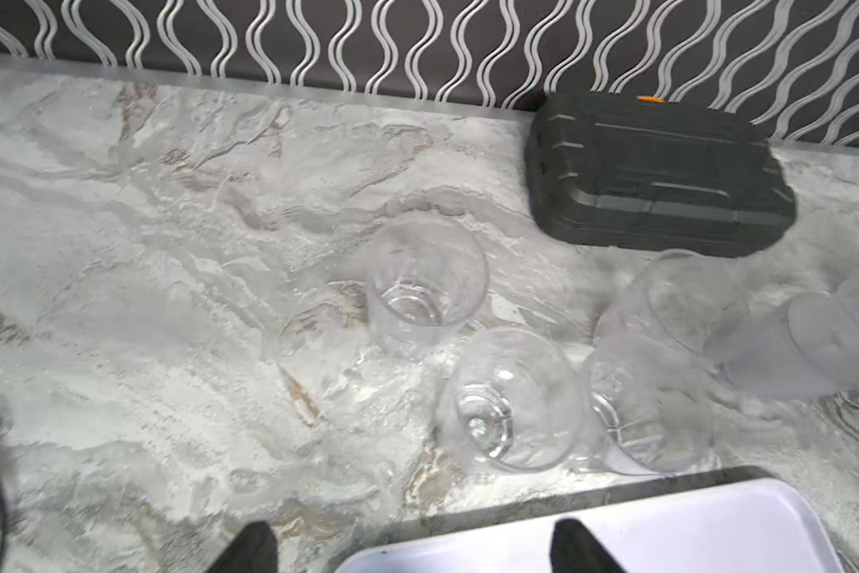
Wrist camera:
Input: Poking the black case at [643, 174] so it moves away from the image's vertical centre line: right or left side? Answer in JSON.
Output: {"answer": "left"}
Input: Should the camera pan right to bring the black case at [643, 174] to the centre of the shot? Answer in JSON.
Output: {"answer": "yes"}
